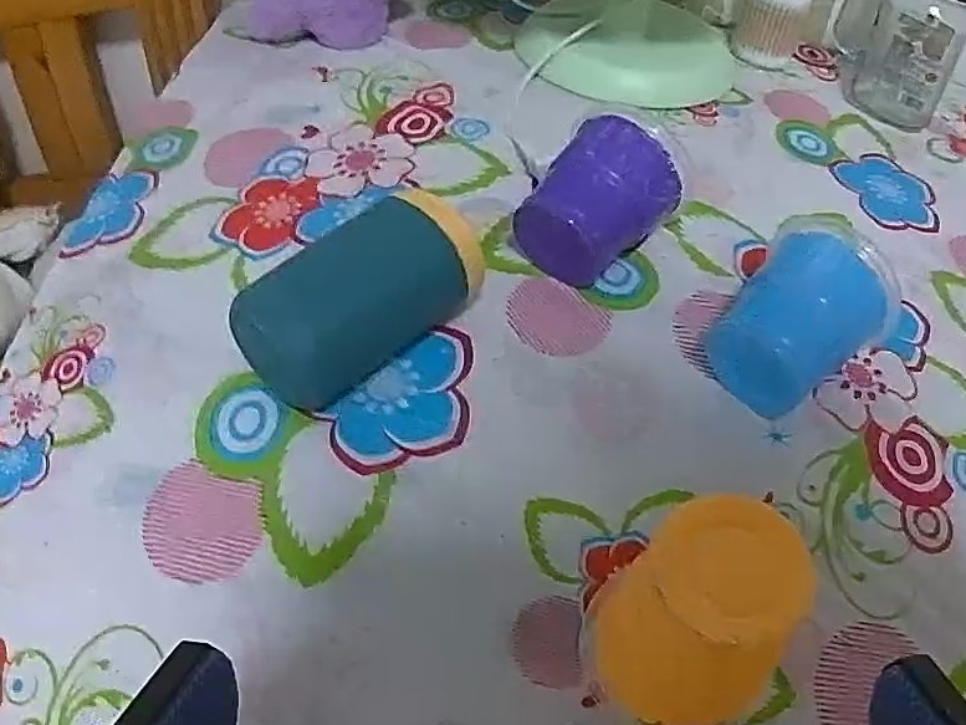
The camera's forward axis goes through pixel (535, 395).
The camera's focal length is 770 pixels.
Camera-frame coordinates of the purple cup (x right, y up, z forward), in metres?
(0.033, 0.122, 0.364)
